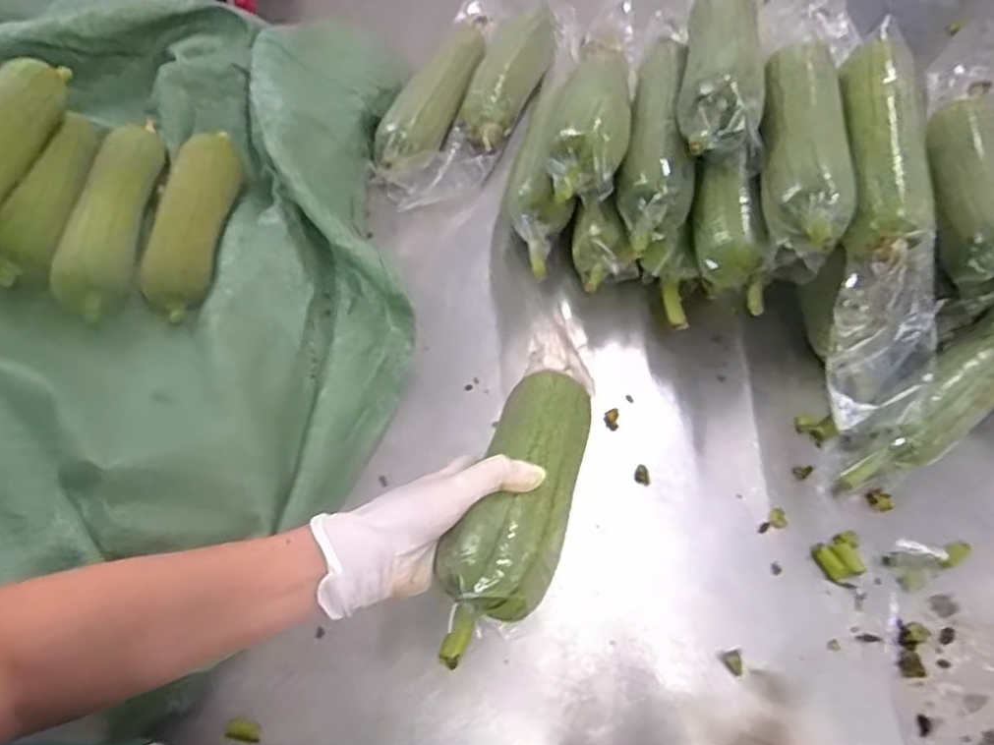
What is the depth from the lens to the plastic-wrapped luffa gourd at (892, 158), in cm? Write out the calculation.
Opposite edges: (884, 27), (889, 256)
Real size parallel to the image plane ≈ 18.5 cm
Size in the image = sqrt((889 - 884)^2 + (256 - 27)^2) = 229 px
Focal length ≈ 700 px
Distance = focal length * real size / size in the image = 700 * 18.5 / 229 = 56.6 cm
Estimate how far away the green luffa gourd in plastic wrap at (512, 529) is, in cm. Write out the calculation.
Opposite edges: (578, 380), (445, 665)
Real size parallel to the image plane ≈ 19.8 cm
Size in the image = sqrt((578 - 445)^2 + (665 - 380)^2) = 315 px
Distance = focal length * real size / size in the image = 700 * 19.8 / 315 = 44.0 cm
